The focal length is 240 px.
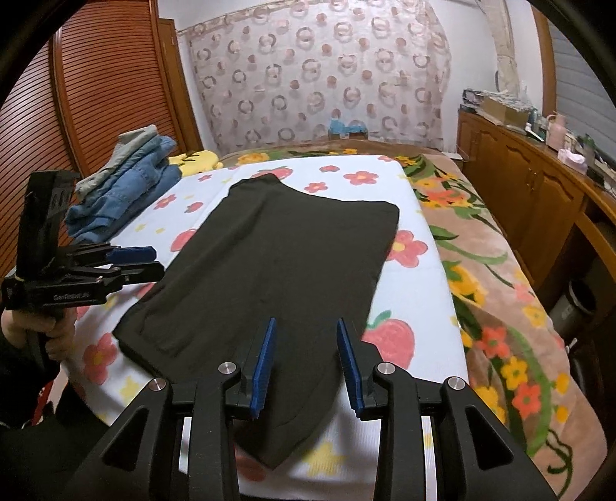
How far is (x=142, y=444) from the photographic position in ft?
0.14

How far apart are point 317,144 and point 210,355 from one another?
58.86 inches

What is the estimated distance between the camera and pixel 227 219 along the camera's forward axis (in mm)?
285

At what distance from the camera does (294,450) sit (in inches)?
4.37

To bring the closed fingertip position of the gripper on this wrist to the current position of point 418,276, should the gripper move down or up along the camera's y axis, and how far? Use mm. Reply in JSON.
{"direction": "up", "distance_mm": 29}

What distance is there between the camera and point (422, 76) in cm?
129.7

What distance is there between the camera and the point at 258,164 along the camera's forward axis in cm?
48.2

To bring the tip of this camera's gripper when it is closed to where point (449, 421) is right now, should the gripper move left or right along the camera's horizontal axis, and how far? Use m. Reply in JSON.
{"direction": "right", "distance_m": 0.043}

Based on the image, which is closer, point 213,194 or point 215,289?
point 215,289

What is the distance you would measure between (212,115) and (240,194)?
7.169 feet

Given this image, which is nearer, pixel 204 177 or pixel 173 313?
pixel 173 313

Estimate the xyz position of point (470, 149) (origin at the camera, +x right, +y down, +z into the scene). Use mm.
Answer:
(1263, -896, 1388)

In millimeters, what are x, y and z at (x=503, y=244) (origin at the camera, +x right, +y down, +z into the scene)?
(583, -66, 544)

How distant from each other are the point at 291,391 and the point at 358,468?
0.199 ft

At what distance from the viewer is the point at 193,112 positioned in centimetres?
180.8

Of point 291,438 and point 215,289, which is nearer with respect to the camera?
point 291,438

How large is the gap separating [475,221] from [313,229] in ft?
2.21

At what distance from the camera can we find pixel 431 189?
0.82 m

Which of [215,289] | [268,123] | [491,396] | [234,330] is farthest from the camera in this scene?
[268,123]

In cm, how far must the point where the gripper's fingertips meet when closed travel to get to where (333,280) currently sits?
7.0

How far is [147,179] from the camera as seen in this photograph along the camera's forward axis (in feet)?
1.30

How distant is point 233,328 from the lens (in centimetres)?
16.5

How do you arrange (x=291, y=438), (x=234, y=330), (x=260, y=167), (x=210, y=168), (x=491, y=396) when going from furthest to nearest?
(x=210, y=168)
(x=260, y=167)
(x=491, y=396)
(x=234, y=330)
(x=291, y=438)

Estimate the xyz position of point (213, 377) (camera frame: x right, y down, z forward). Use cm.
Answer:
(-3.1, 3.7, 7.3)

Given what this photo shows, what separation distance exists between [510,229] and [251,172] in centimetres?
142.6

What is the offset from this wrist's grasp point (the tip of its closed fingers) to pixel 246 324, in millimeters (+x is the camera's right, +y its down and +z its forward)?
(-42, 4, 37)

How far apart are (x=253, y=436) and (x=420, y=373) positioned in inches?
4.19
